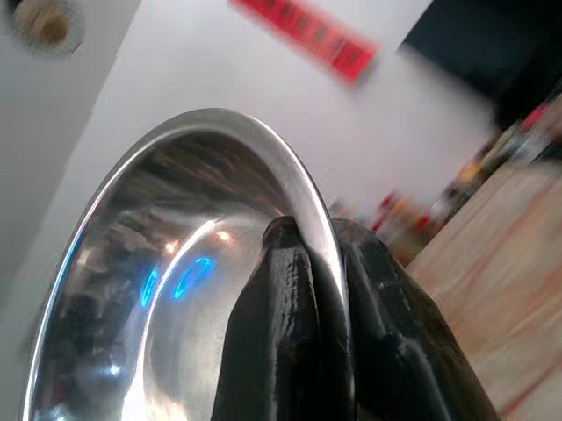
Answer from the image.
[request] In this photo, does the bowl located at (176,264) lie less than 80 mm from the point the shot was taken from?
a: No
b: Yes
[reply] a: No
[request] Give me the range from the camera to the surface at (169,373).
a: 160 mm
b: 281 mm
[reply] a: 160 mm
[request] Could you estimate how far the surface at (509,393) is from the camera?
a: 406 mm
b: 618 mm
[reply] a: 406 mm
[request] please estimate depth for the surface at (132,164)
a: 338 mm
b: 157 mm
[reply] b: 157 mm
[request] Let me check the distance from the bowl located at (176,264) to the surface at (141,193).
a: 80 mm
b: 27 mm
c: 38 mm
d: 56 mm
[reply] c: 38 mm
[request] Tell me the distance from the viewpoint to the surface at (113,179).
a: 238 mm
b: 164 mm
c: 113 mm
d: 78 mm
[reply] b: 164 mm
[request] Does the surface at (108,191) lie beyond 110 mm of the camera?
a: Yes
b: No
[reply] a: Yes
